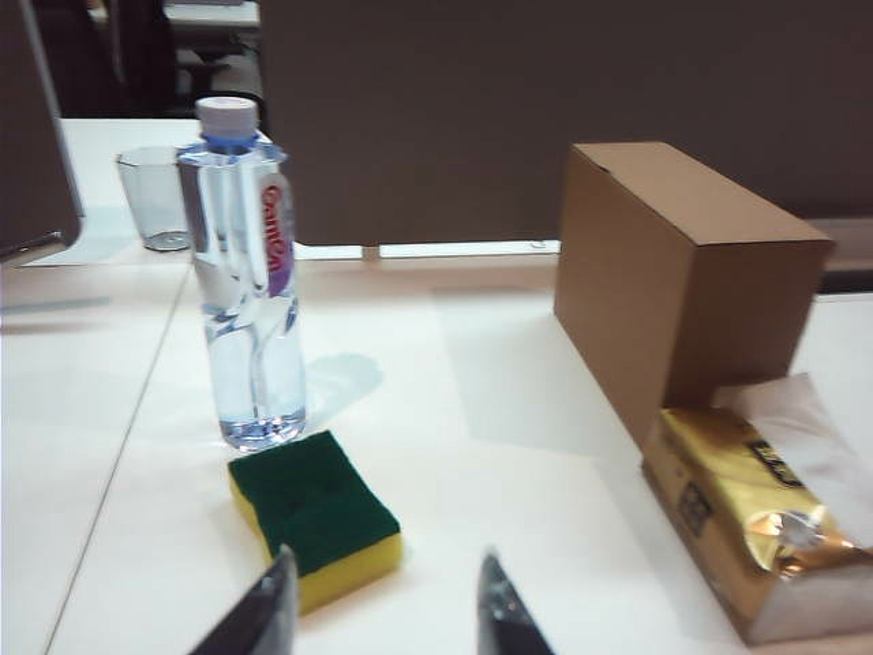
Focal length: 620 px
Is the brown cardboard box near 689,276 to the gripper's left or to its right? right
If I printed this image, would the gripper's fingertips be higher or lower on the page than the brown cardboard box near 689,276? lower
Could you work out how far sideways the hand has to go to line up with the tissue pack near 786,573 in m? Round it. right 0.18 m
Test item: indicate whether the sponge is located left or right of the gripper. left
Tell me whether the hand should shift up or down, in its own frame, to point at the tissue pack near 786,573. down
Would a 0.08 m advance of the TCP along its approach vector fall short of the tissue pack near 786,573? yes
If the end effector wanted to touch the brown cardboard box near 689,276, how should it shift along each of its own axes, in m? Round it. right 0.15 m; down 0.08 m; forward 0.28 m
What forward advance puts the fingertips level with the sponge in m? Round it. 0.21 m
